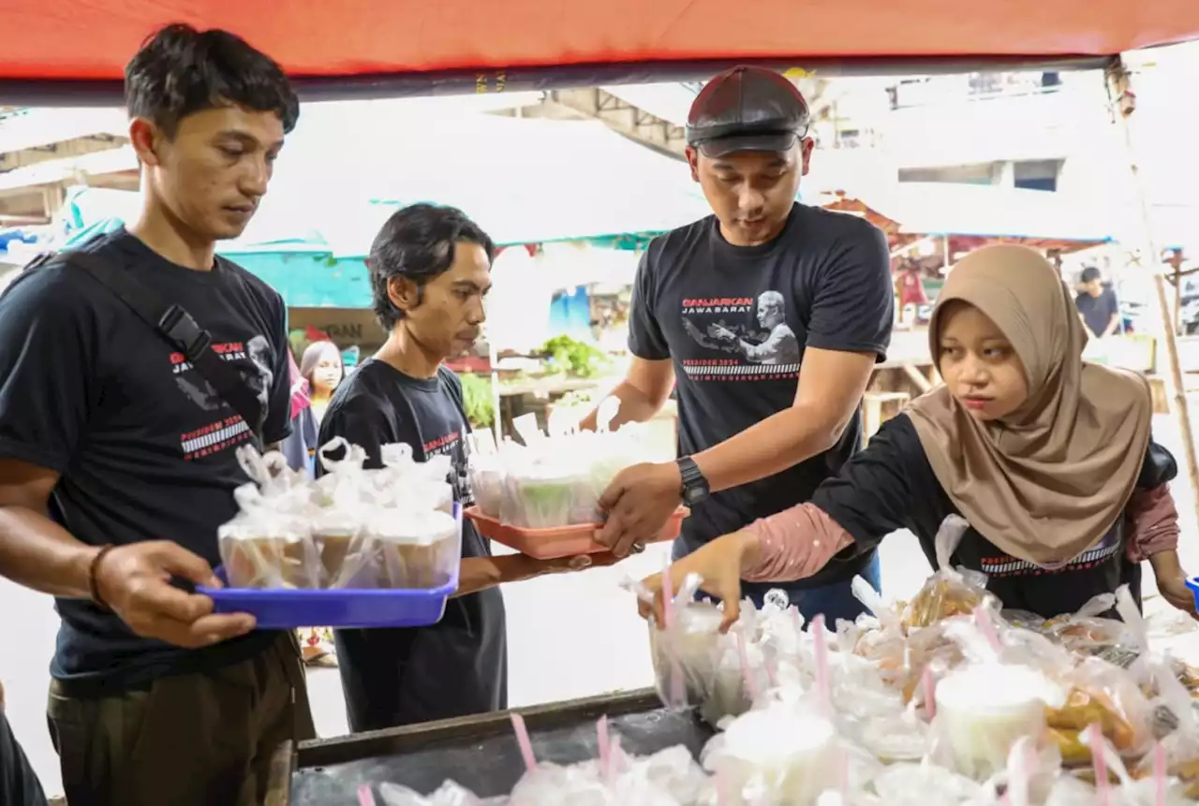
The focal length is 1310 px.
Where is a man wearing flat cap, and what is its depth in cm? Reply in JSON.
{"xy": [750, 340], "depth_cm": 202.9}
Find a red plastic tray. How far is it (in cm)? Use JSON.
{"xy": [559, 535], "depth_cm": 164.1}
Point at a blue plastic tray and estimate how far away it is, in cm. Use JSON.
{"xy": [334, 605], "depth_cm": 141.5}
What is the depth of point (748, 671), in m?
1.399
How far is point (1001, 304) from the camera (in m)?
1.704
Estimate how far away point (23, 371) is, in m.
1.457
